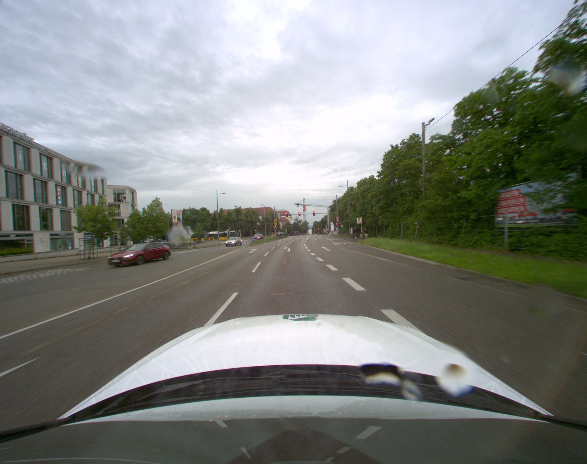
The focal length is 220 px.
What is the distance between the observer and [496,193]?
1281 centimetres

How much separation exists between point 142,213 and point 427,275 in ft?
96.6

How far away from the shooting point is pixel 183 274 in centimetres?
874

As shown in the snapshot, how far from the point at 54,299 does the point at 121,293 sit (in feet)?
5.79

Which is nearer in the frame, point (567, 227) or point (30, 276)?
point (567, 227)

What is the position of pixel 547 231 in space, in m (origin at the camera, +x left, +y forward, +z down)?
(-11.46, 10.10, 0.02)

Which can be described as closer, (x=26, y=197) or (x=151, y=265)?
(x=151, y=265)

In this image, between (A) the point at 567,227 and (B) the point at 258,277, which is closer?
(B) the point at 258,277

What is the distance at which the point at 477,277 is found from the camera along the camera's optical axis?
6.71m

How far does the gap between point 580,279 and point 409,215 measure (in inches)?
896

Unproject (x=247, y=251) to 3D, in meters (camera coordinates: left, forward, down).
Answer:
(4.25, 18.48, 1.75)

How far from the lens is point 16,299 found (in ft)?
20.6

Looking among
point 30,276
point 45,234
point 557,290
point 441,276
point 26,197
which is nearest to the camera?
point 557,290

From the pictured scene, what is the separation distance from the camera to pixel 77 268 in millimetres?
14450

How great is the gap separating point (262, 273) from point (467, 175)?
1513 cm

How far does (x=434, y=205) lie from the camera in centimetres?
1588

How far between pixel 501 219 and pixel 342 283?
12880mm

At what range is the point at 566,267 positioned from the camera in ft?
18.6

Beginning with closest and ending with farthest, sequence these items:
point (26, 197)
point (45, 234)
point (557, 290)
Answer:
point (557, 290) → point (26, 197) → point (45, 234)

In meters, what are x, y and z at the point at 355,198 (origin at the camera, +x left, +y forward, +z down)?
(-12.60, 47.81, -6.96)

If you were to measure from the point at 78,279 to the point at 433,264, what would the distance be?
1538cm

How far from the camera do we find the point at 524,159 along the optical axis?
1122 centimetres

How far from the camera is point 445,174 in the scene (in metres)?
17.6
